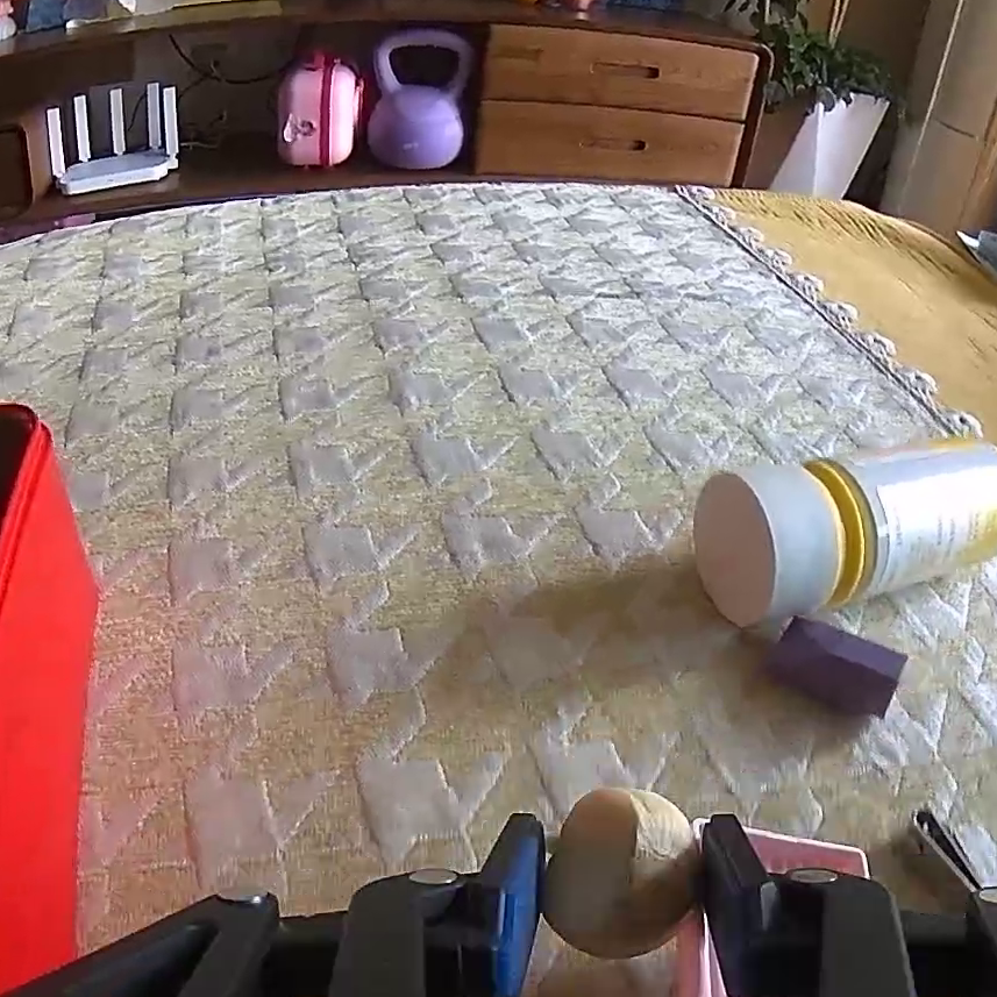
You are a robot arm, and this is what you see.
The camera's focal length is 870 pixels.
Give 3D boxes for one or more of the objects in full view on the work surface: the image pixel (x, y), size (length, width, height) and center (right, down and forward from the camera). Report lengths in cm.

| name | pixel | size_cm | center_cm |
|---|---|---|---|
| purple block | [847, 673] | [3.6, 1.7, 1.8] | [9.2, 4.7, 22.4] |

